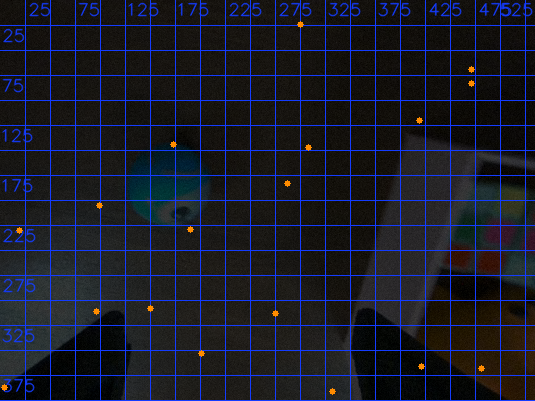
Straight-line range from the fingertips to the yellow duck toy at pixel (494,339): 21.3 cm.
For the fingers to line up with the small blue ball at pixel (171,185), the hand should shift 4.8 cm to the left.
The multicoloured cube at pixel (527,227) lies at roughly 21.1 cm from the camera.
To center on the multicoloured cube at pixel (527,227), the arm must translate right.
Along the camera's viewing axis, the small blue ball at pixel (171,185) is 24.1 cm out.
